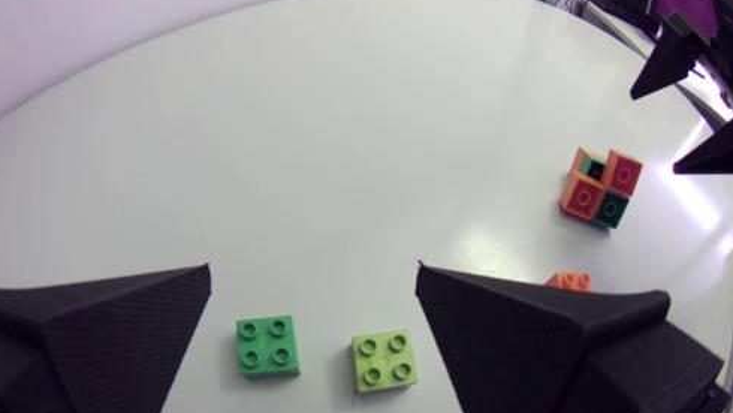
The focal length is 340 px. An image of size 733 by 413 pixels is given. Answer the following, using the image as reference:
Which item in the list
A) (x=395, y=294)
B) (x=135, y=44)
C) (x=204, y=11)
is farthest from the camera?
(x=204, y=11)

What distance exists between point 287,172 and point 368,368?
0.537 feet

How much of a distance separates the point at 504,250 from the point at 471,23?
17.95 inches

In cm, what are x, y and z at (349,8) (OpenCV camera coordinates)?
(-1.9, -33.4, 50.6)

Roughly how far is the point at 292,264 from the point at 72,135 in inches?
11.95

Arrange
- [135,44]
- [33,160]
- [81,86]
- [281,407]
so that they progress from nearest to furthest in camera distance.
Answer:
[281,407] < [33,160] < [81,86] < [135,44]

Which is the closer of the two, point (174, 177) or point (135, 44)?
point (174, 177)

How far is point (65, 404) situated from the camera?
0.106 ft

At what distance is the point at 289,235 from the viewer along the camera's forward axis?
228 mm

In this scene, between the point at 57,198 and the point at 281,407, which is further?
the point at 57,198

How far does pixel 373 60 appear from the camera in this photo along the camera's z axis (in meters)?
0.388

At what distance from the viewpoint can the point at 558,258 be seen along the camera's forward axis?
237mm

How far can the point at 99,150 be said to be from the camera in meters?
0.258

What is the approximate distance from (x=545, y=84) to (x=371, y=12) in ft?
0.976

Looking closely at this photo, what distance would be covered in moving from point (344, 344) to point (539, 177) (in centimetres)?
22.8

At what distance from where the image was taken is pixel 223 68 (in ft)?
1.171

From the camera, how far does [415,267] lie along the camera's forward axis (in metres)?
0.223

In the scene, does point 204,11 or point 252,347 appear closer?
point 252,347

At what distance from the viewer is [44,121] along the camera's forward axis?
0.279 m

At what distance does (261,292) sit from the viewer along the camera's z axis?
20.1 centimetres

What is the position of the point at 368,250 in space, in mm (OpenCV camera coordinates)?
(2, 30, 228)

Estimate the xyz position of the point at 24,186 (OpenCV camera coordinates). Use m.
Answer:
(-0.350, -0.014, 0.217)

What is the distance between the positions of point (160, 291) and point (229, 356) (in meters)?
0.122
